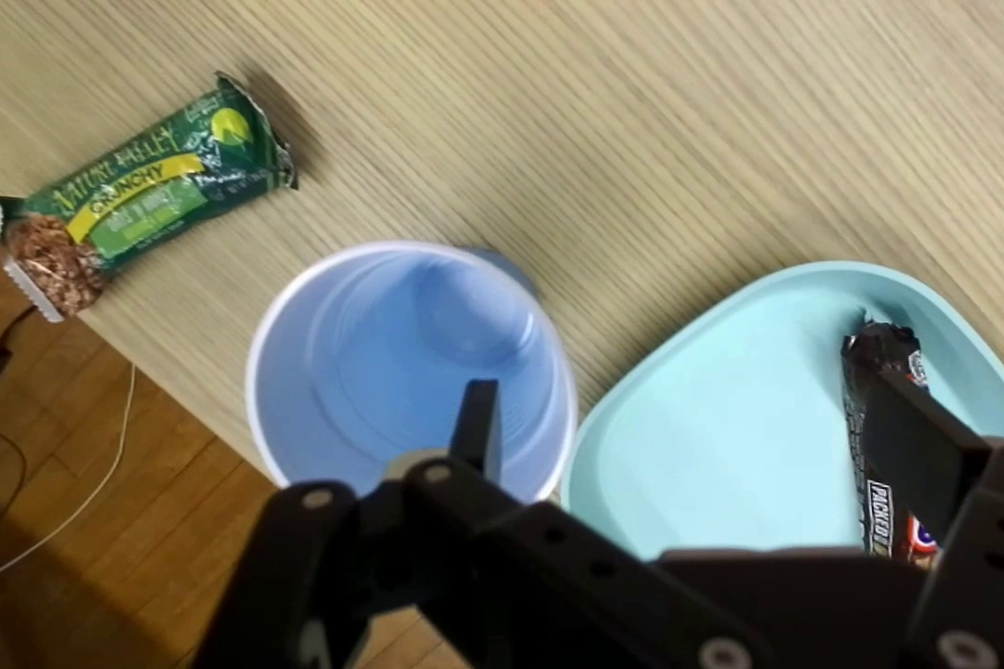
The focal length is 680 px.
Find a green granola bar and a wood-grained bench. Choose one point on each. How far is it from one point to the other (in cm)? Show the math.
Green granola bar: pixel (151, 191), depth ≈ 27.0 cm
Wood-grained bench: pixel (746, 112), depth ≈ 27.8 cm
Difference in the image plane ≈ 24.0 cm
Depth difference = 27.8 - 27.0 = 0.8 cm
Distance = √(difference in the image plane² + depth difference²) = √(24.0² + 0.8²) = 24.0 cm
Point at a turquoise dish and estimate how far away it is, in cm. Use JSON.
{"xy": [726, 446], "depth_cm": 31.1}
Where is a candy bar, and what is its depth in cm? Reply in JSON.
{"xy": [879, 507], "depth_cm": 29.8}
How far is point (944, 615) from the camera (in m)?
0.08
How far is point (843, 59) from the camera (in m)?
0.27
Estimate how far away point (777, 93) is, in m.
0.28
